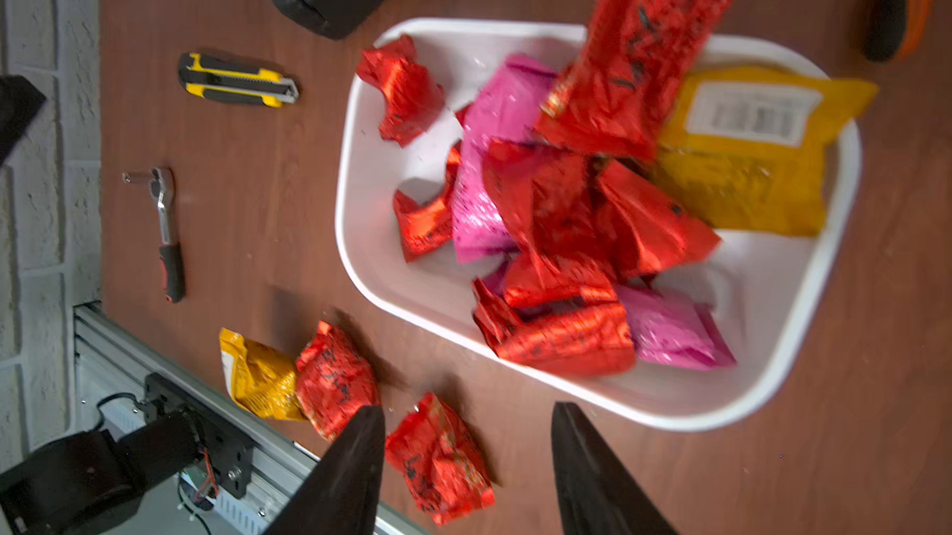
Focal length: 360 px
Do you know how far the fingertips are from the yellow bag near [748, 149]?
134 millimetres
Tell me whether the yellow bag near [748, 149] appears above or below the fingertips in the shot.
above
